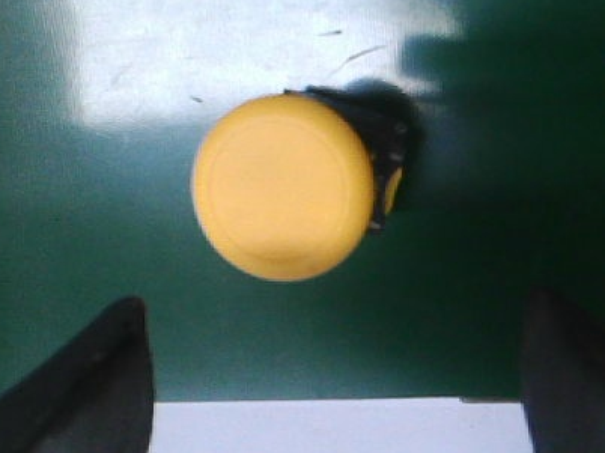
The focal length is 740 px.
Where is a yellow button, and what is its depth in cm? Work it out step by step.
Location: (282, 169)
Edges: (283, 95), (283, 280)
Apparent size = 280 - 95 = 185 px
Real size ≈ 4.0 cm
Distance from the camera = focal length · real size / apparent size = 740 · 4.0 / 185 = 16.0 cm
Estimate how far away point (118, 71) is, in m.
0.230
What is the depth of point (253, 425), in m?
0.312
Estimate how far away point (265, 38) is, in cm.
22.1
